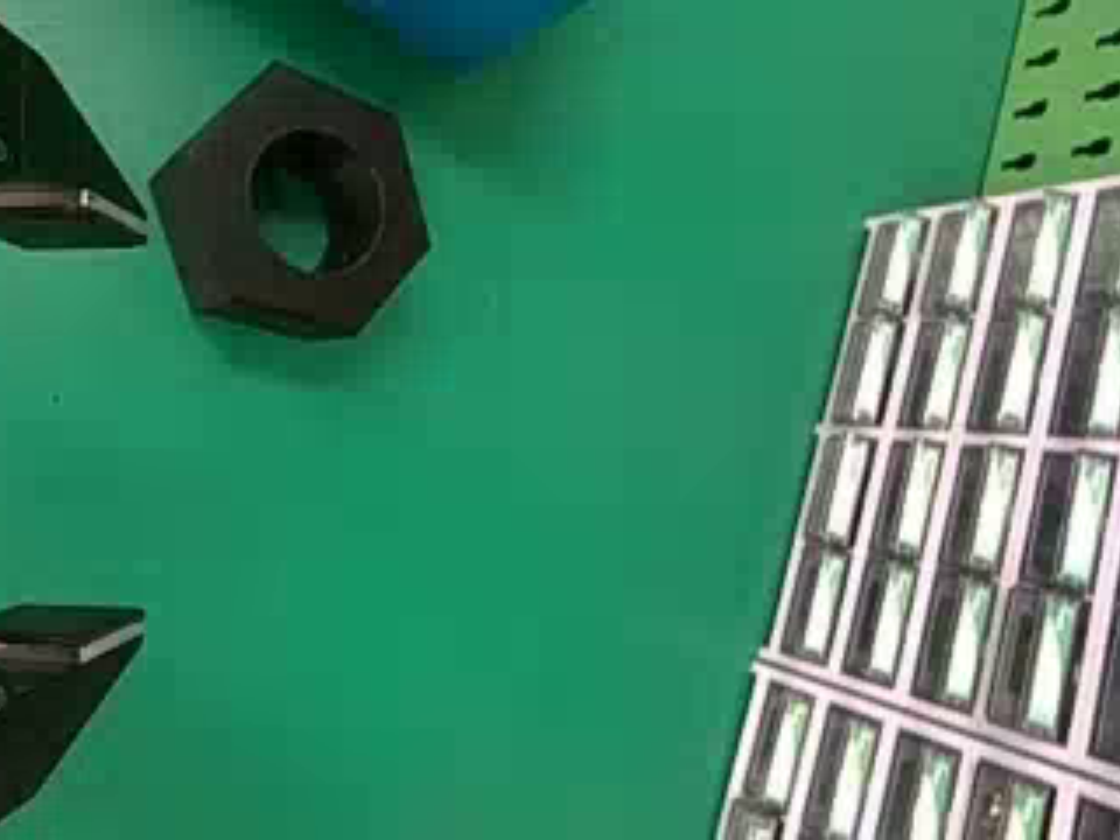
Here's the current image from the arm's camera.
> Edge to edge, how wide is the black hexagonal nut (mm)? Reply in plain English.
101 millimeters
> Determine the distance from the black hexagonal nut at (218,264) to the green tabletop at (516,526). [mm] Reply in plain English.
That's roughly 202 millimeters.
